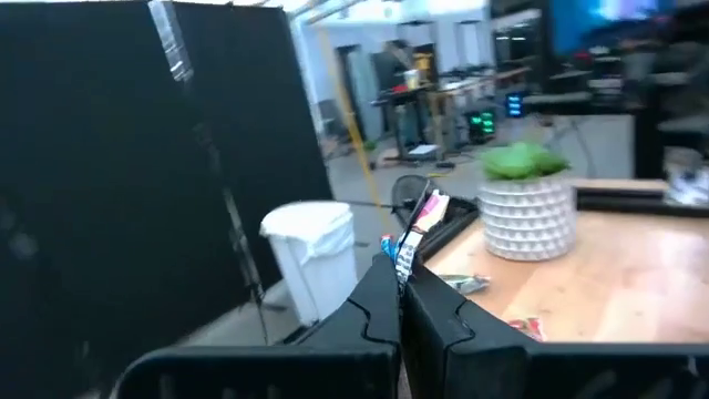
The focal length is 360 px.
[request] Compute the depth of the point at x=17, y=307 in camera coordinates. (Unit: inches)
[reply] 59.0 inches
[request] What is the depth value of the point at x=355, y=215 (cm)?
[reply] 330.0 centimeters
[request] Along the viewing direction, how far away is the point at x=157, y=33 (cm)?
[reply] 171.7 centimeters
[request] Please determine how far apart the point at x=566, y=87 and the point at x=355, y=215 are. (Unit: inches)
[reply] 93.5 inches
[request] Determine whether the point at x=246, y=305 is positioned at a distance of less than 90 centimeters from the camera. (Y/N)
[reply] N
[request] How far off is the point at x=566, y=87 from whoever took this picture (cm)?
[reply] 106.2 centimeters
